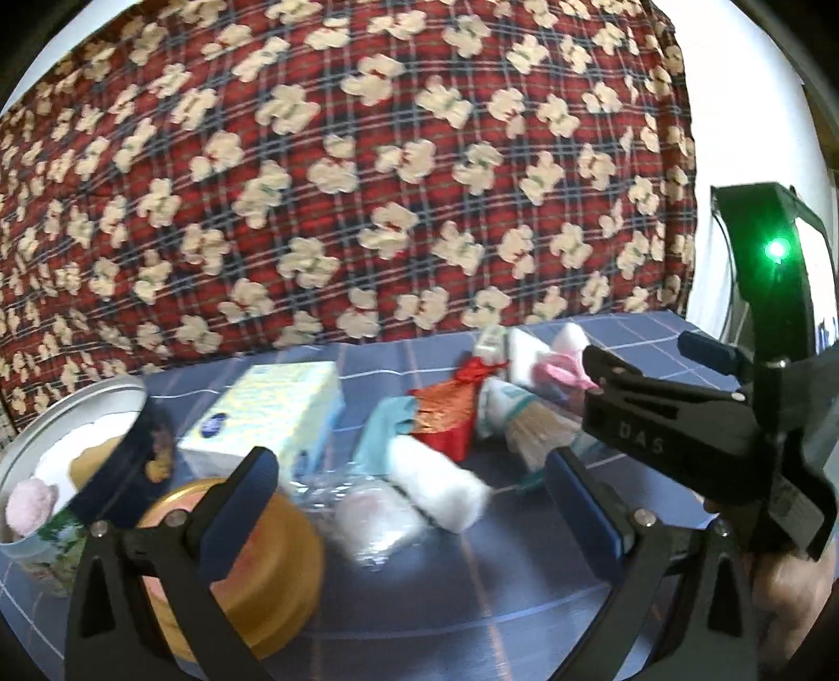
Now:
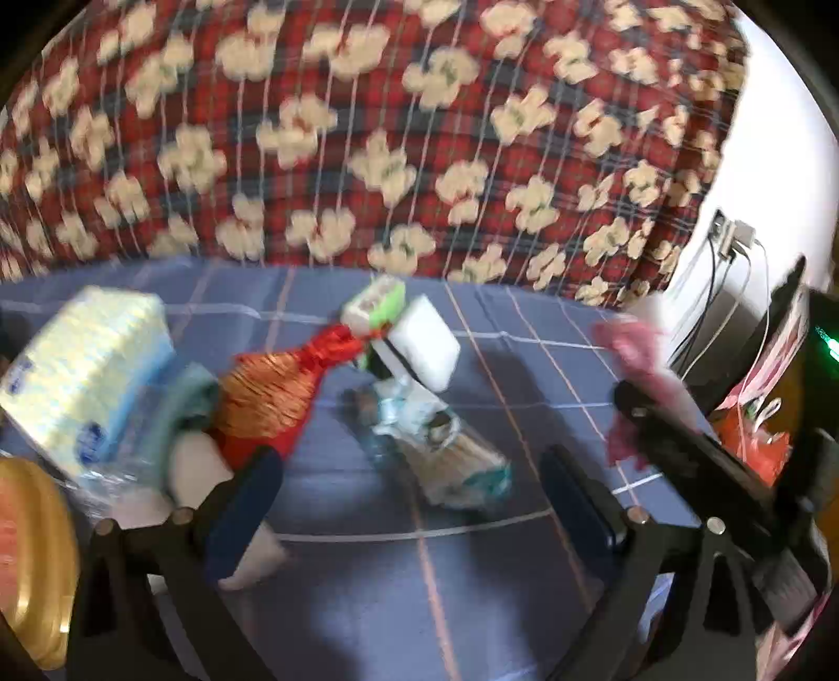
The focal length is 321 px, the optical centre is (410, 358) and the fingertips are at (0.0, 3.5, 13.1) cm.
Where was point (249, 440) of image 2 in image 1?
[442, 432]
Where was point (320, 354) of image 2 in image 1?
[468, 378]
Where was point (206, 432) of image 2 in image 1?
[409, 434]
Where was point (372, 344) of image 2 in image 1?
[498, 370]
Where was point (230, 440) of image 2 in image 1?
[428, 436]
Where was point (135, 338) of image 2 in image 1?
[324, 389]
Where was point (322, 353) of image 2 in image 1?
[470, 377]
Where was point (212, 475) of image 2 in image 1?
[428, 455]
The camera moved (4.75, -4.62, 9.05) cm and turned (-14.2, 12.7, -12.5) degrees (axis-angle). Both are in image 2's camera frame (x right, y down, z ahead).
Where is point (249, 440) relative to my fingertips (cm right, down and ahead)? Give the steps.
In image 1: (442, 432)
Lens distortion: too large to triangulate
Depth by eye ≈ 14.2 cm
Right of the camera ≈ -8.0 cm
Down from the camera ≈ 4.1 cm
Offset = (right, down, depth) − fingertips = (-8.0, 4.1, 14.2) − (0.0, 3.5, 13.1) = (-8.0, 0.6, 1.1) cm
Would the fingertips close on that exact spot? no
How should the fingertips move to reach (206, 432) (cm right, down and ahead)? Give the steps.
In image 1: (409, 434)
Lens distortion: too large to triangulate
Depth by eye ≈ 13.6 cm
Right of the camera ≈ -10.3 cm
Down from the camera ≈ 3.7 cm
Offset = (right, down, depth) − fingertips = (-10.3, 3.7, 13.6) − (0.0, 3.5, 13.1) = (-10.3, 0.2, 0.5) cm
Would the fingertips close on that exact spot? no
